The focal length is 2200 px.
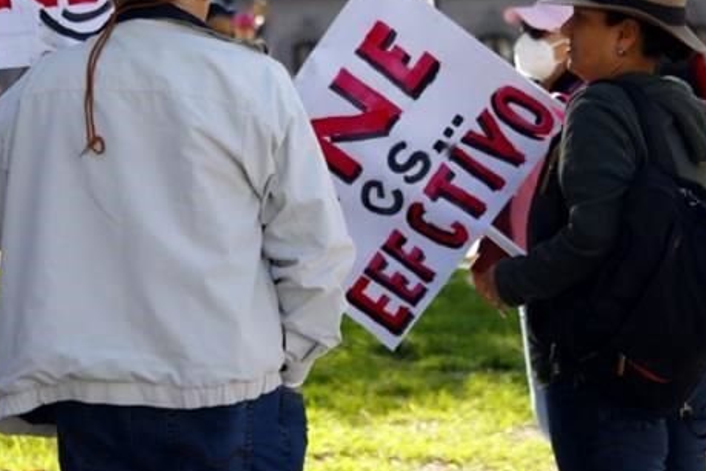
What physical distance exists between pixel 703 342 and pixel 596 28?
28.5 inches

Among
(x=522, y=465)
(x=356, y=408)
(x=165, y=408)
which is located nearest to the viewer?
(x=165, y=408)

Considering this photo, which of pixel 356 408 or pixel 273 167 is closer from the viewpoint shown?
pixel 273 167

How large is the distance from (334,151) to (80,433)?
2.47 meters

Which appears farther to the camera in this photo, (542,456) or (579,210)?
(542,456)

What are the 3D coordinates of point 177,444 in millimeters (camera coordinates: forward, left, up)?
(4093, 323, -383)

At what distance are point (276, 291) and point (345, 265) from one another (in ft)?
0.47

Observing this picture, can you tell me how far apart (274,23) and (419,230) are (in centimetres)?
5947

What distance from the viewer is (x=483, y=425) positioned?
30.6 feet

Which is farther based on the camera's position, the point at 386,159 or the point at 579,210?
the point at 386,159

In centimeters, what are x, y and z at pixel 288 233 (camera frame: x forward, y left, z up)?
(421, 12, 0)

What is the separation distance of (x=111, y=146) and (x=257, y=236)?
0.33 meters

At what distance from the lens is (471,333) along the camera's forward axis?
1267cm

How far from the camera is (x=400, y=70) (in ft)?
21.1

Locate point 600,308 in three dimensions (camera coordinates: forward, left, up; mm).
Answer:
(4477, -504, -149)

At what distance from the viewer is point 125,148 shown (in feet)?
13.5

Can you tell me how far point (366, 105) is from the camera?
6480 mm

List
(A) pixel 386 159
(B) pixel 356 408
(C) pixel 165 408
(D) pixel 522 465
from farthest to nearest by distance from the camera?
(B) pixel 356 408 → (D) pixel 522 465 → (A) pixel 386 159 → (C) pixel 165 408

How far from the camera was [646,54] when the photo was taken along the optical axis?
4.71 m

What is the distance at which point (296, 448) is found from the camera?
427 centimetres

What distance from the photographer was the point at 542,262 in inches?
178

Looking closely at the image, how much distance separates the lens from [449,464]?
333 inches

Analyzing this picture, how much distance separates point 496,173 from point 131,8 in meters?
2.26
